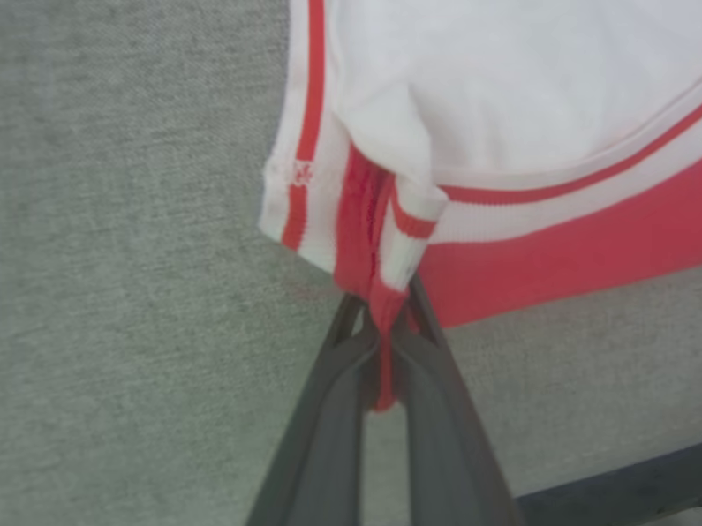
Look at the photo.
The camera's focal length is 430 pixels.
| the surface at (449, 426) or the surface at (511, 219) in front | the surface at (449, 426) |
| the surface at (435, 12) depth value | 106 mm |
| the surface at (319, 396) or the surface at (8, 251) farther away | the surface at (8, 251) |
| the surface at (60, 116) depth estimate | 112 mm |
